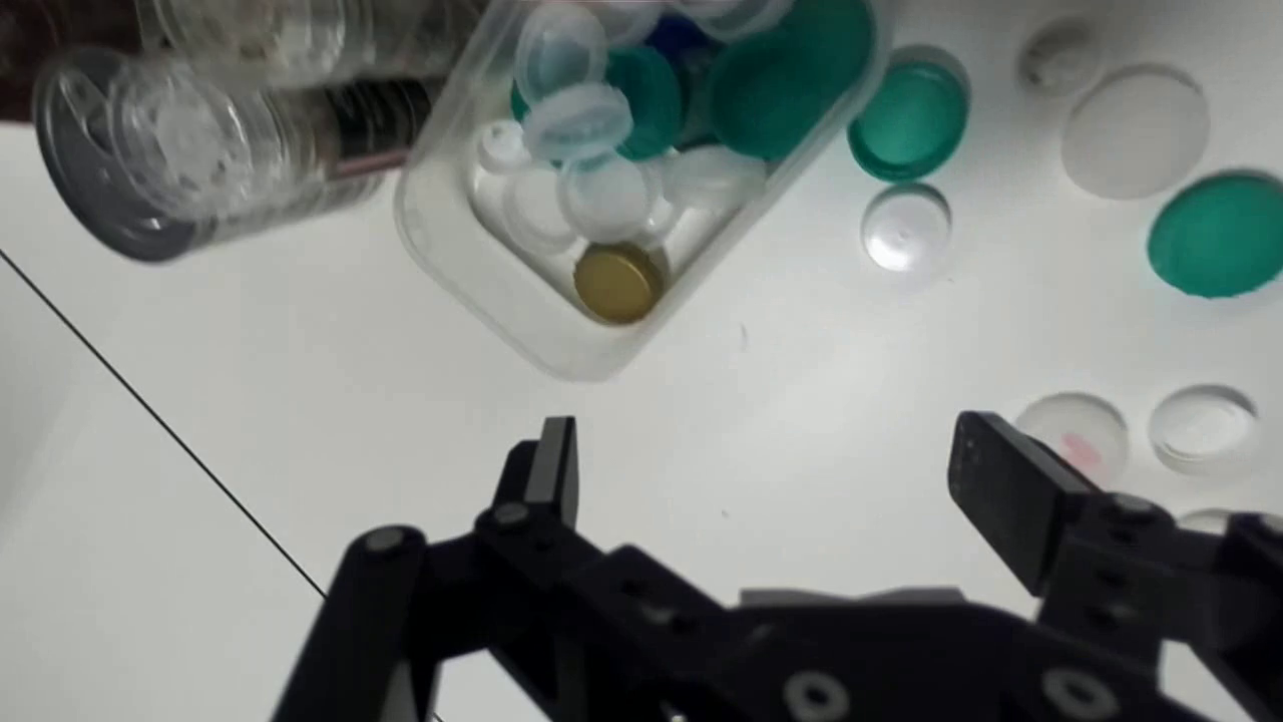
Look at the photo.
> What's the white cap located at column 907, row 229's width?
Around 3.2cm, I'd say.
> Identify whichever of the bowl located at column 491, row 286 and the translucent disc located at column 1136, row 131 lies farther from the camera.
That's the bowl.
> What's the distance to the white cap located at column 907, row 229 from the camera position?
It's roughly 26.1cm from the lens.
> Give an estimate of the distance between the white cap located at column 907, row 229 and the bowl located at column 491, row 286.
About 17.9cm, straight-line.
